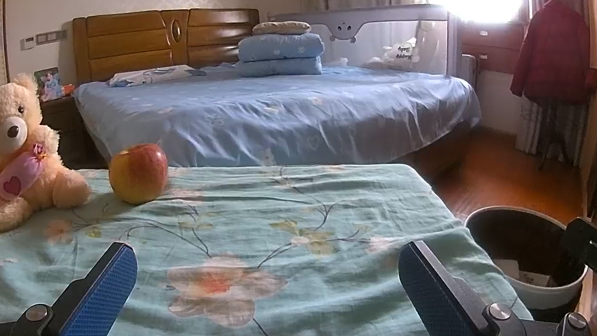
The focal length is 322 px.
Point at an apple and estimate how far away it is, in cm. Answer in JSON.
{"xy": [138, 172], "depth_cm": 41.2}
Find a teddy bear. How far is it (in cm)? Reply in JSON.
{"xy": [15, 151], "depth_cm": 34.6}
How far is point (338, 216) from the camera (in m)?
0.382
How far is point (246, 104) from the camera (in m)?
0.762
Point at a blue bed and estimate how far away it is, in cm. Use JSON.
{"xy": [273, 114], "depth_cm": 75.4}
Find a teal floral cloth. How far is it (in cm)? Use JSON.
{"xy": [263, 264], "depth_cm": 30.0}
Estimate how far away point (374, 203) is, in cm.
39.8
